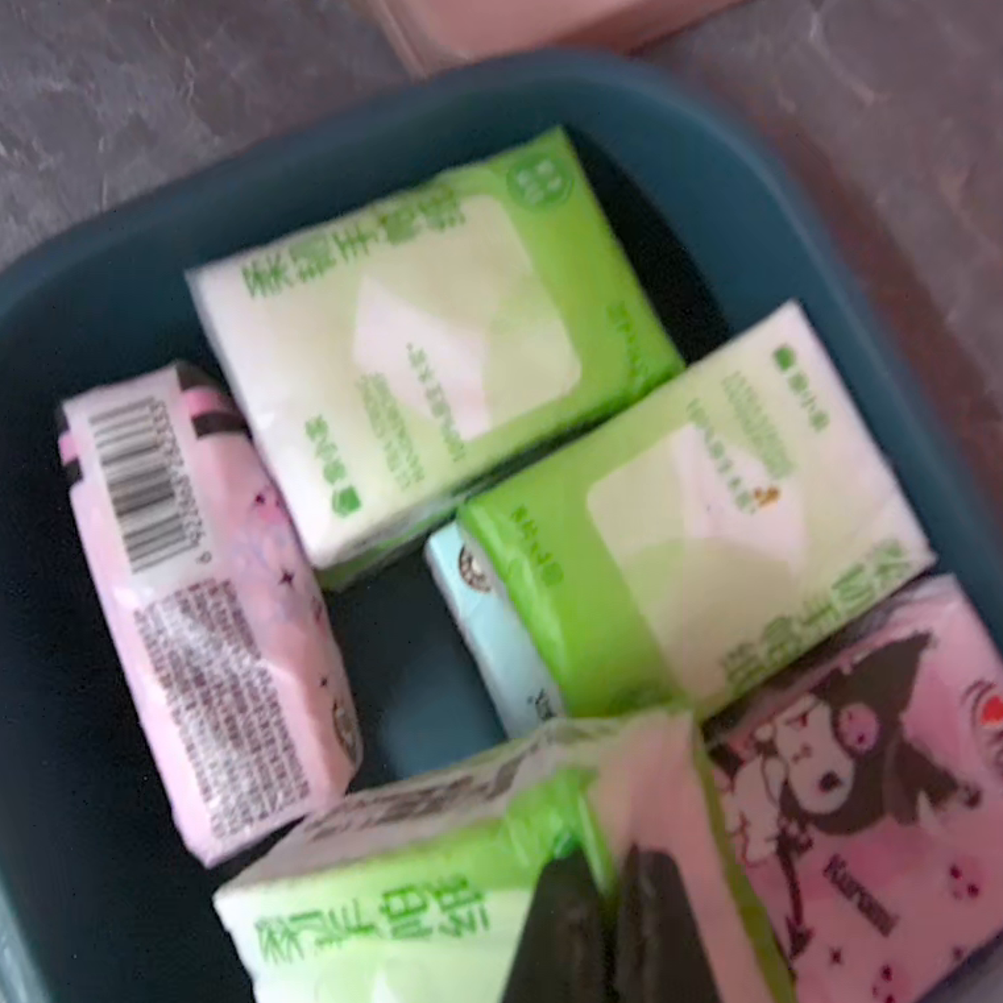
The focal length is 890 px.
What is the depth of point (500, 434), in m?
0.154
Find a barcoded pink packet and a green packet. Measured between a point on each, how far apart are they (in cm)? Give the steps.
Barcoded pink packet: pixel (193, 550), depth ≈ 14.3 cm
Green packet: pixel (684, 550), depth ≈ 15.4 cm
Offset in the image plane ≈ 8.0 cm
Depth offset = 15.4 - 14.3 = 1.1 cm
Straight-line distance = √(offset in the image plane² + depth offset²) = √(8.0² + 1.1²) = 8.1 cm
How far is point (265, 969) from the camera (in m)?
0.117
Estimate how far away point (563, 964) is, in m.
0.077
